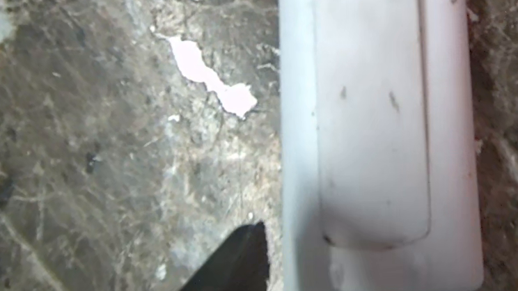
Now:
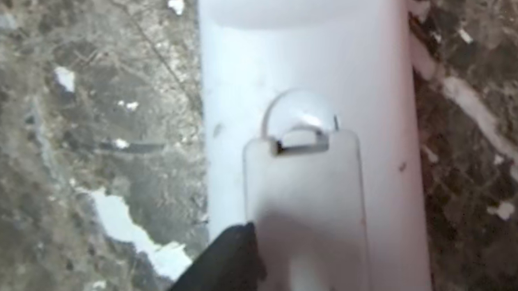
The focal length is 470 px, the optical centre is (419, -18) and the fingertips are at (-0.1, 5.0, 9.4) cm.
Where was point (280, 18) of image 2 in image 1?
out of view
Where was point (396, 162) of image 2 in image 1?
out of view
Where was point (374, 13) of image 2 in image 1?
out of view
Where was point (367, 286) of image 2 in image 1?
[422, 96]
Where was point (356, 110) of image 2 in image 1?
out of view
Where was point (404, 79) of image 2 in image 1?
out of view
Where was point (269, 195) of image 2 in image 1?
[336, 13]
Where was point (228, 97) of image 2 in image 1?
out of view
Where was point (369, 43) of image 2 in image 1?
out of view
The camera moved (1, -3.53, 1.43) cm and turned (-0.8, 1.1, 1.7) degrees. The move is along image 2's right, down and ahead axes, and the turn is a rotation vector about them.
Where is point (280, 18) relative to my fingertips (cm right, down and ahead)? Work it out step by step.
Match in image 1: out of view, so can't triangulate
Depth ~ 10.4 cm
Right of the camera = (x - centre x) * depth / focal length = (280 - 419) * 10.4 / 470 = -3.1 cm
Down from the camera = (y - centre y) * depth / focal length = (18 - (-18)) * 10.4 / 470 = 0.8 cm
Offset = (right, down, depth) - fingertips = (-3.1, 0.8, 10.4) - (-0.1, 5.0, 9.4) = (-3.0, -4.2, 1.0) cm
Between the fingers? no
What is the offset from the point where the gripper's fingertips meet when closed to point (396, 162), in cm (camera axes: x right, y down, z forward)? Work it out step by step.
Match in image 1: out of view, so can't triangulate
Depth ~ 10.2 cm
Right of the camera ~ -0.5 cm
Down from the camera ~ 3.7 cm
Offset = (right, down, depth) - fingertips = (-0.5, 3.7, 10.2) - (-0.1, 5.0, 9.4) = (-0.4, -1.3, 0.8) cm
Between the fingers? maybe
